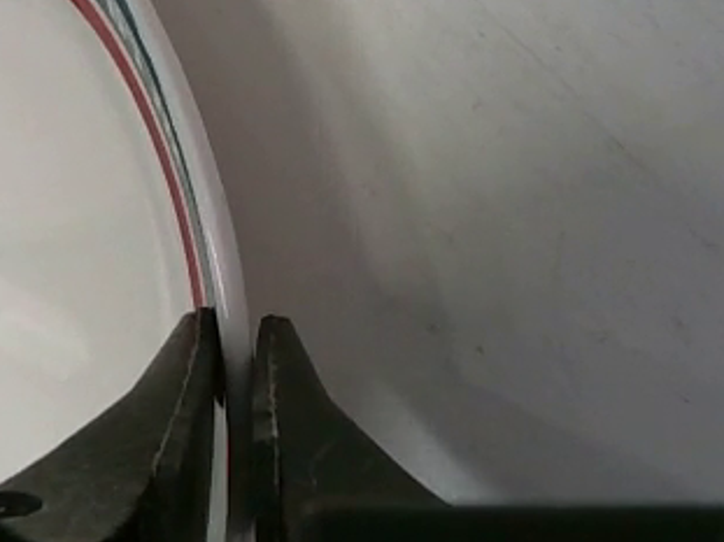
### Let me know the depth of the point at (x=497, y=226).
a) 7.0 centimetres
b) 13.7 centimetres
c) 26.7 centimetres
b) 13.7 centimetres

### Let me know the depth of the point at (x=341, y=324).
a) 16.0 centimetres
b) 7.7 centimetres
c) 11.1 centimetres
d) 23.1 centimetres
a) 16.0 centimetres

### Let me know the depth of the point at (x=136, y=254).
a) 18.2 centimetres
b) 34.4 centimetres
a) 18.2 centimetres

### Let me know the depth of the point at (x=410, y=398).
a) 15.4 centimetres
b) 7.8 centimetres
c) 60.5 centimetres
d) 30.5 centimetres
a) 15.4 centimetres

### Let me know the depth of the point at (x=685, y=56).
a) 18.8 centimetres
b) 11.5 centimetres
b) 11.5 centimetres

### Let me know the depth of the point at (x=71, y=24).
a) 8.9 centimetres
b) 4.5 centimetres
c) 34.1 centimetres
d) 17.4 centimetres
d) 17.4 centimetres

